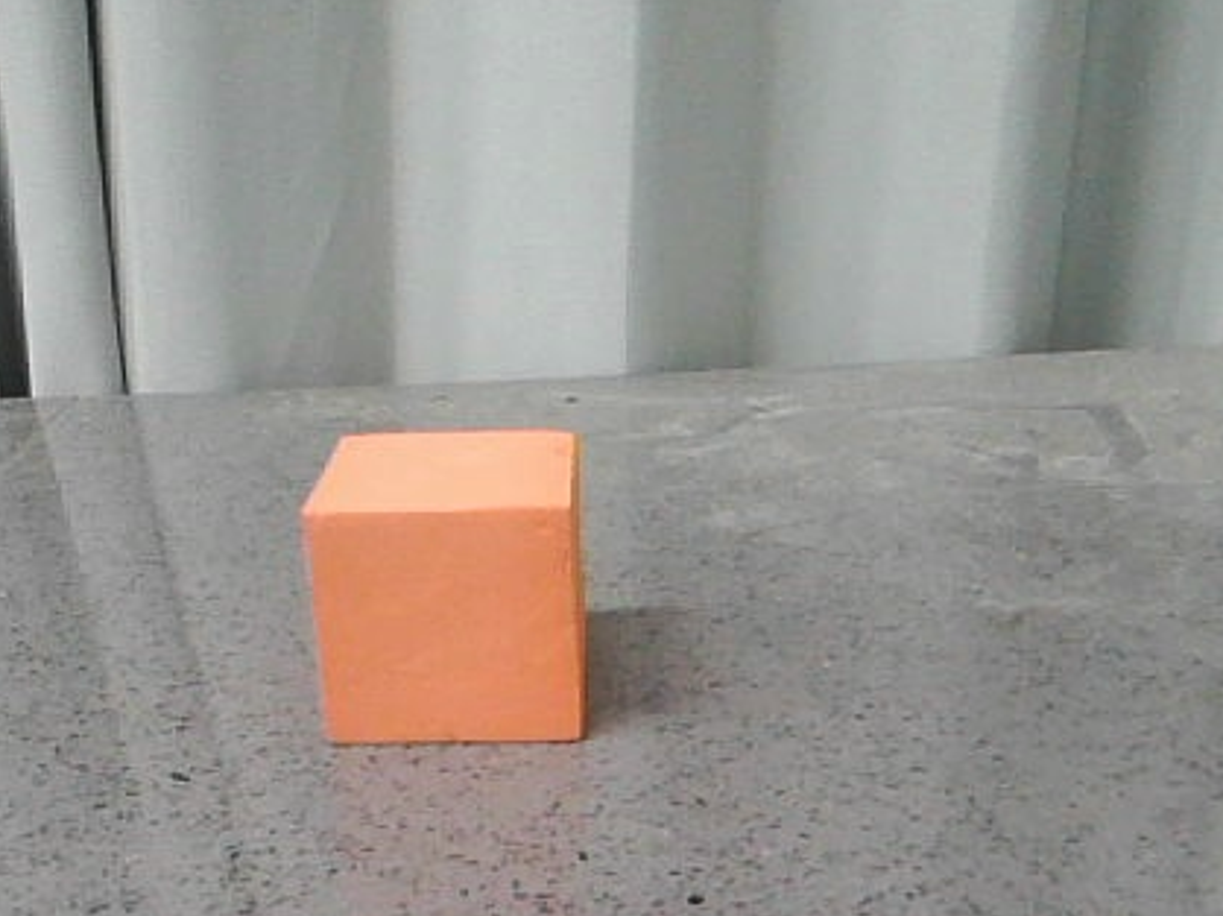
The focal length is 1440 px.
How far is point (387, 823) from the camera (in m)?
0.313
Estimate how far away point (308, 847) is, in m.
0.306
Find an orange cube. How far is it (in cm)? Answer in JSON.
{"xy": [446, 557], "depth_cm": 32.2}
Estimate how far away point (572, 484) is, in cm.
33.1
